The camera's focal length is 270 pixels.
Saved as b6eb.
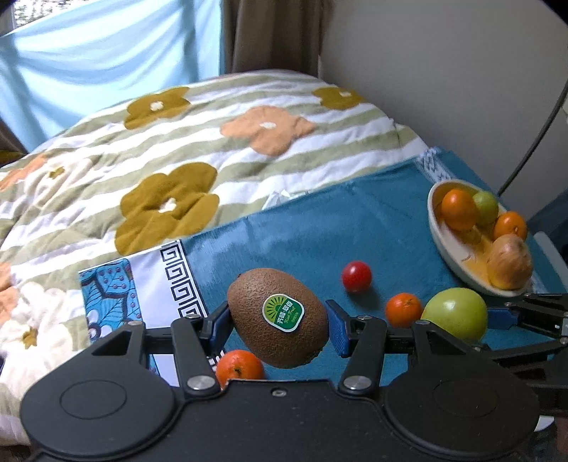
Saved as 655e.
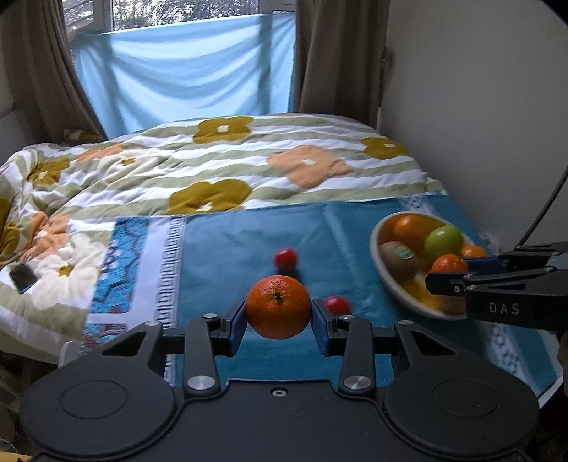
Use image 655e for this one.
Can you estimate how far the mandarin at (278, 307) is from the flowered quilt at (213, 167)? 84.7 cm
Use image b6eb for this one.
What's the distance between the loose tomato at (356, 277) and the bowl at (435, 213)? 17.0 cm
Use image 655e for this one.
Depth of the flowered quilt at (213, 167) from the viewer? 88.9 cm
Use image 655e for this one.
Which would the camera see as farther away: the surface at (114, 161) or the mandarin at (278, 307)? the surface at (114, 161)
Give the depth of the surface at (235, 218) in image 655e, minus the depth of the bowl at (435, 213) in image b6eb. 10.8 cm
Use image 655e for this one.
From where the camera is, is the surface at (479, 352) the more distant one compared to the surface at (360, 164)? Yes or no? no
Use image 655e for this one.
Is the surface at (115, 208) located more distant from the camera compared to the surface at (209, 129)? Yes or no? no
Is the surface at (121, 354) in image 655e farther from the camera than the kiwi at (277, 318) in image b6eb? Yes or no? no
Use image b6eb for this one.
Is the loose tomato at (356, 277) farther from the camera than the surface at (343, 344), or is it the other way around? the loose tomato at (356, 277)
